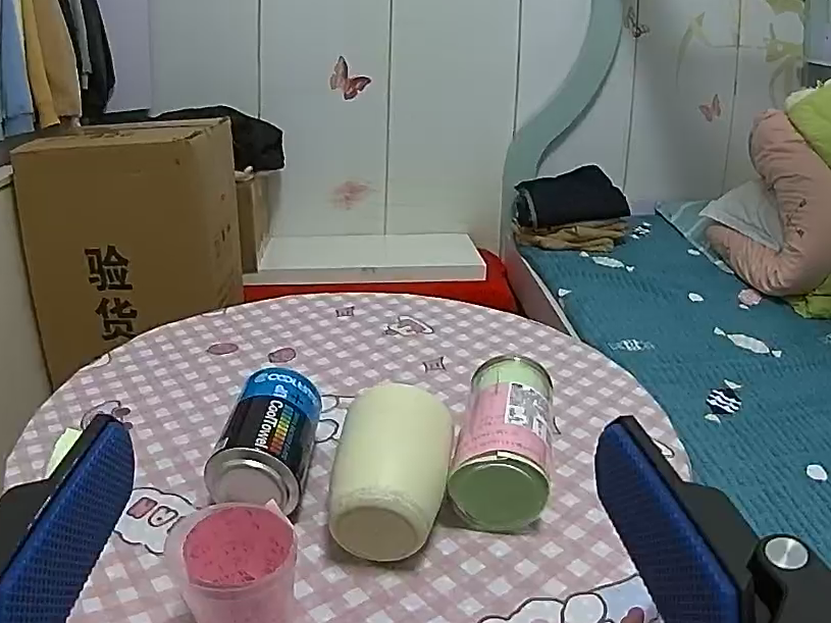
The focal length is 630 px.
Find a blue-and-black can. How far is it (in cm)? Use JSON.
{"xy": [266, 447], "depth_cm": 38.4}
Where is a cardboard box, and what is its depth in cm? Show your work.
Pixel: (249, 185)
Edge pixels: (253, 172), (253, 271)
Apparent size = 271 − 172 = 99 px
Real size ≈ 26.6 cm
Depth = focal length × real size ÷ apparent size = 630 × 26.6 ÷ 99 = 169.3 cm
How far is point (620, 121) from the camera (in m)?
1.88
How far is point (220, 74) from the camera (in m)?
1.84
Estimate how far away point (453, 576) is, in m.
0.35
